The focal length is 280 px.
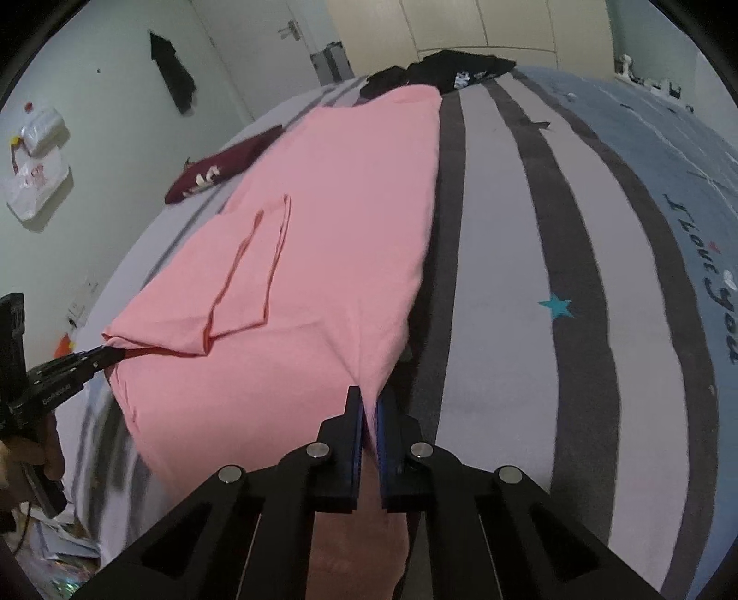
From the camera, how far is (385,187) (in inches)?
9.06

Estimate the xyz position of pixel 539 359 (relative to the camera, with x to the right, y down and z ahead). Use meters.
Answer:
(0.089, 0.020, 0.129)

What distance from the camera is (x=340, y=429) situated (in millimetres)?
90

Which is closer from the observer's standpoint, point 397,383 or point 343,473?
point 343,473

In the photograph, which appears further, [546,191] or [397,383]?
[546,191]

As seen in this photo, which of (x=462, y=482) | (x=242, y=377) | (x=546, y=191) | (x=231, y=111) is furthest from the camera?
(x=231, y=111)

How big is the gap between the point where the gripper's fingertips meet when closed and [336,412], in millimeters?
19

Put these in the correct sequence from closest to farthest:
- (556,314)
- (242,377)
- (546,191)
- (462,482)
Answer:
(462,482) → (556,314) → (242,377) → (546,191)

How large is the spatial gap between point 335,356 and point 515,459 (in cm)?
10.5

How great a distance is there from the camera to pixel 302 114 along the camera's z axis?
2.040 ft

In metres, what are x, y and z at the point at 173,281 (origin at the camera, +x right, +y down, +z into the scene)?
(-0.205, -0.042, 0.246)

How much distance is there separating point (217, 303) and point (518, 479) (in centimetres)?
22.3

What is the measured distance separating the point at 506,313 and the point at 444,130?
298 mm

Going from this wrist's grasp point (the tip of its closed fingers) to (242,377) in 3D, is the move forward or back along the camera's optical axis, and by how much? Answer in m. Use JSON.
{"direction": "forward", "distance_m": 0.031}

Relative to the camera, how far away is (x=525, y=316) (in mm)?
144

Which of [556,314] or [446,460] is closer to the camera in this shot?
[446,460]

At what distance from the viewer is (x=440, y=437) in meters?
0.124

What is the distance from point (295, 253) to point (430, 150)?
0.179 meters

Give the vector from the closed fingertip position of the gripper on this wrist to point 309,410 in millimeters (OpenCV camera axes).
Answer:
(-31, 8, 9)

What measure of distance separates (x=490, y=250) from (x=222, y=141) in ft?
8.639

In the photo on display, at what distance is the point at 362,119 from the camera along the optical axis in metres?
0.379

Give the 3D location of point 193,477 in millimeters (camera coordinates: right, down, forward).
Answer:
(-107, 95, 131)

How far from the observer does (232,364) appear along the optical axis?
0.549 feet

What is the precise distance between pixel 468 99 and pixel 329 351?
20.71 inches

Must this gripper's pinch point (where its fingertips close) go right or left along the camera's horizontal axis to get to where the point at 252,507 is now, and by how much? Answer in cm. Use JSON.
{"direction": "left", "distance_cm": 3.3}

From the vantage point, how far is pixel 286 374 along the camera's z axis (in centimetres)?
15.3

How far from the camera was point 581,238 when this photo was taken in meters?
0.159
